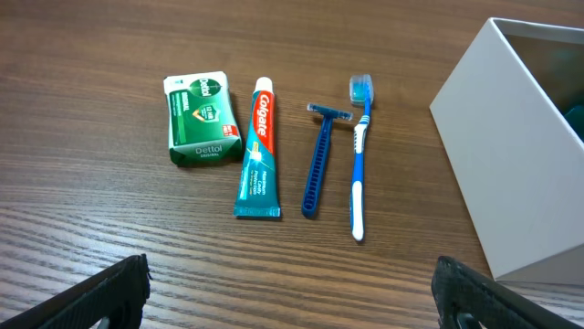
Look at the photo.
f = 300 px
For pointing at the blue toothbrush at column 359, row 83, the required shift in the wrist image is up.
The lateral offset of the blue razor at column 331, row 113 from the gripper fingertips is 3.7cm right.
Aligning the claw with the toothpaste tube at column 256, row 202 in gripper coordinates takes 2.7cm left and 5.2cm down.
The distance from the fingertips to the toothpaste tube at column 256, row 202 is 13.2cm.
